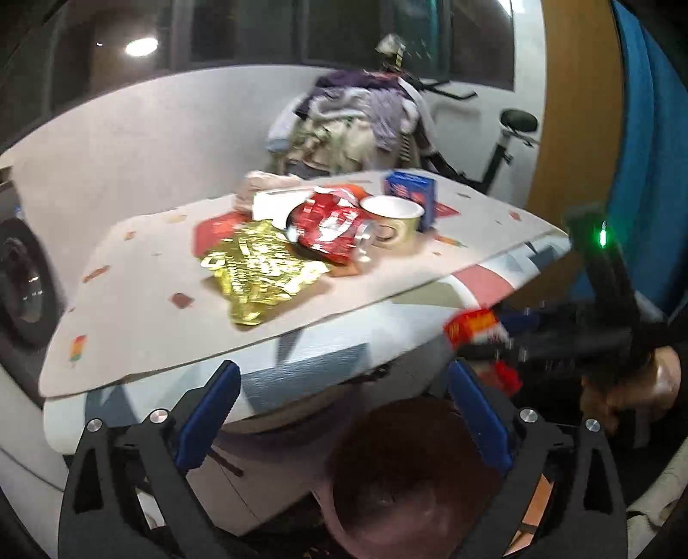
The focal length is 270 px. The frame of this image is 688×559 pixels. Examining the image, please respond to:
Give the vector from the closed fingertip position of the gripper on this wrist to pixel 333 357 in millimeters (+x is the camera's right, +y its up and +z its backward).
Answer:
(-7, -26, -92)

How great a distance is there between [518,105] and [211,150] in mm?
1623

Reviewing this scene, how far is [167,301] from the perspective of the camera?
0.875 feet

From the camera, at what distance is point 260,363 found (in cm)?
21.2

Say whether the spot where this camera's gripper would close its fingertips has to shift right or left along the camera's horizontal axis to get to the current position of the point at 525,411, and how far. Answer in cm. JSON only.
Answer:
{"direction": "right", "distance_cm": 6.1}

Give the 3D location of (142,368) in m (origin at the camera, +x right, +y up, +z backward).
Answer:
(-0.188, -0.078, -0.189)

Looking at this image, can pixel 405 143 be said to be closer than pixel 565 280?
No

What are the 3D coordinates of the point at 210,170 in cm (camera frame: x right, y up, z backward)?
(-62.2, 54.9, -106.1)

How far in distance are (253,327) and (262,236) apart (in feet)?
0.387

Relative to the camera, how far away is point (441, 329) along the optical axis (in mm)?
255

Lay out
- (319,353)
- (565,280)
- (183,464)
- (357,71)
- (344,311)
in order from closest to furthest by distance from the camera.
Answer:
1. (183,464)
2. (319,353)
3. (344,311)
4. (565,280)
5. (357,71)

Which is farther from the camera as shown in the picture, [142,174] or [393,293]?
[142,174]

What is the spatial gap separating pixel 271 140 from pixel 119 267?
3.229ft

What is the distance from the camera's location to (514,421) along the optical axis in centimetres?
6.3

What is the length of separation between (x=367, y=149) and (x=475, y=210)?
1.833 ft

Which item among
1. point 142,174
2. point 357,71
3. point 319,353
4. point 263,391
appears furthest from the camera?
point 357,71

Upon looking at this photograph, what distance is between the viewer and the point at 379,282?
30.2cm

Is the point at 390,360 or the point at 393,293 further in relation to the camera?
the point at 393,293

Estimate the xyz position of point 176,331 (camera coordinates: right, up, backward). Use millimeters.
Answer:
(-170, -47, -231)

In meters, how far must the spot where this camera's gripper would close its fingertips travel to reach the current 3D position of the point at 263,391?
0.102

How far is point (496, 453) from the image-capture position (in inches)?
2.40

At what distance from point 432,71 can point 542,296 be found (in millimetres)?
1705

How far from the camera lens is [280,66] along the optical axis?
3.240 ft

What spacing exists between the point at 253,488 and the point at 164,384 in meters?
0.499

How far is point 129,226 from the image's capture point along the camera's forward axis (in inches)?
18.10

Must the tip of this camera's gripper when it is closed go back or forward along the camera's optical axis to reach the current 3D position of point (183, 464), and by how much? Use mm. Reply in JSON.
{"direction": "back", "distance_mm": 76}

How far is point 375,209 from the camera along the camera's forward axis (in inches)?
14.22
